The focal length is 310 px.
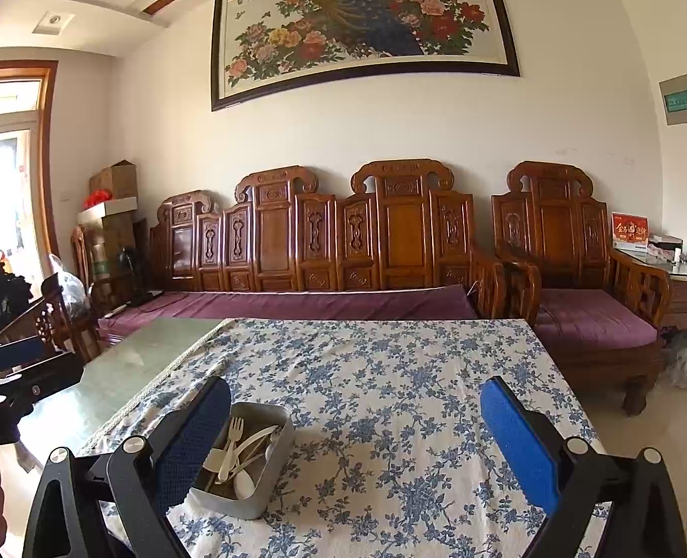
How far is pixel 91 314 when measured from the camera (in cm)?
144.0

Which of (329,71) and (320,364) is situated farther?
(329,71)

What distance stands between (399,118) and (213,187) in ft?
3.935

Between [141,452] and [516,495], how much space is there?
0.460 meters

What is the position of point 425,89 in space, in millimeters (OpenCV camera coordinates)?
(417, -1001, 1358)

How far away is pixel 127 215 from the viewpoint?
71.38 inches

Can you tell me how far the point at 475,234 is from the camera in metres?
1.471

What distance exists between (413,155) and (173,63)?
189.3cm

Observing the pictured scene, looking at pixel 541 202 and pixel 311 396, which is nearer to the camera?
pixel 311 396

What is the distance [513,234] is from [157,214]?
2.269 m

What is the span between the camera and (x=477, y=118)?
133.4 centimetres

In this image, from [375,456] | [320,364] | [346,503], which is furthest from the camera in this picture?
[320,364]

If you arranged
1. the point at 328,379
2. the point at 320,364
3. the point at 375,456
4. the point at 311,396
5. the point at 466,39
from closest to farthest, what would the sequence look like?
1. the point at 375,456
2. the point at 311,396
3. the point at 328,379
4. the point at 320,364
5. the point at 466,39

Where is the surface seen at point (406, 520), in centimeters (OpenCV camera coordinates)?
(8.0, 31.6, 30.8)

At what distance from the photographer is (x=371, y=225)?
1.549 meters

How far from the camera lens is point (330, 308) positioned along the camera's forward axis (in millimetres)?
1355

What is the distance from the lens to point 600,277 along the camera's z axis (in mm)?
1215

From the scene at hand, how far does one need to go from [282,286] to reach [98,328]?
4.040 ft

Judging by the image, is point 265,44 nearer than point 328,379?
No

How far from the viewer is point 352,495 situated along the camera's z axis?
0.361 metres

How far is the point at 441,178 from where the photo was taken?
1430 mm

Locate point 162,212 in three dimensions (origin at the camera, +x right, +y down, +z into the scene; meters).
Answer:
(-1.287, -0.484, 1.894)

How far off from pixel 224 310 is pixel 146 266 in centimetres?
102.8
